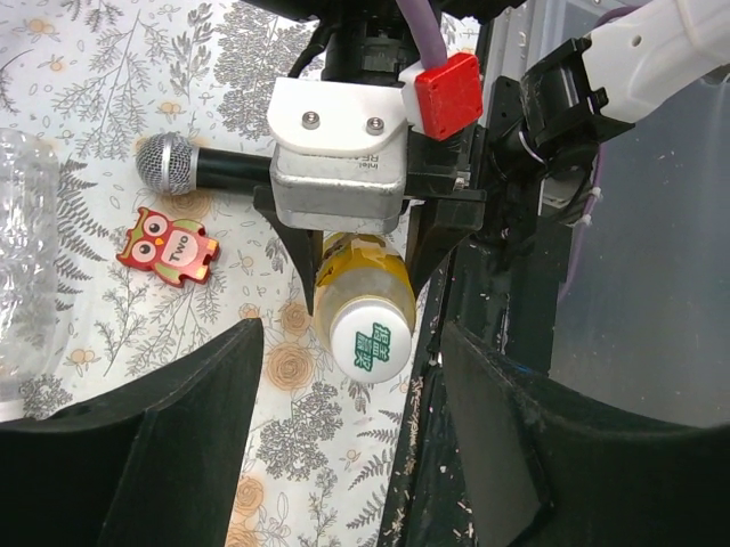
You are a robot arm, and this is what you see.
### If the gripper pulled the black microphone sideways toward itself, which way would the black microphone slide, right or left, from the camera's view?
Right.

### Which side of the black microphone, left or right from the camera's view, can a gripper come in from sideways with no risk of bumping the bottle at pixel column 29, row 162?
Right.

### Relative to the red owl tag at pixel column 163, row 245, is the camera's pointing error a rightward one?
Yes.

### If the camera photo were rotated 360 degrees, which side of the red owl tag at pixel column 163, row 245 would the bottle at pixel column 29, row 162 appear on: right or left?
Left.

